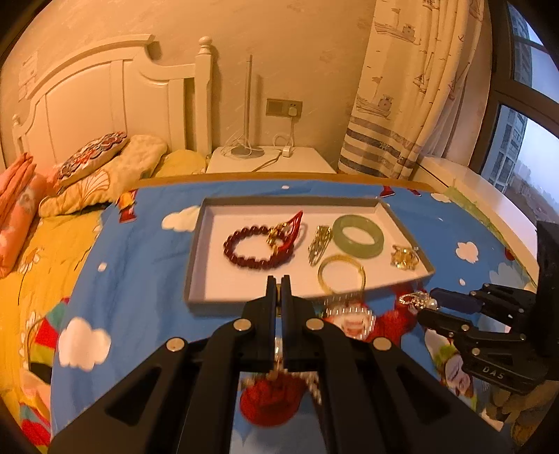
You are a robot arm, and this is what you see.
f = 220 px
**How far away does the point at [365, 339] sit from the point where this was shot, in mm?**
Depth: 183 mm.

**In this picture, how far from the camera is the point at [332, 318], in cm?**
It's about 20.3 cm away.

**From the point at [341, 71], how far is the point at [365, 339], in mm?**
Best guess: 1121 mm.

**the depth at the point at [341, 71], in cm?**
Close to 82.1 cm.

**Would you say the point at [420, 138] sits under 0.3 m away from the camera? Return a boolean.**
false

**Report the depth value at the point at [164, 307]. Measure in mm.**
It's roughly 190 mm from the lens.

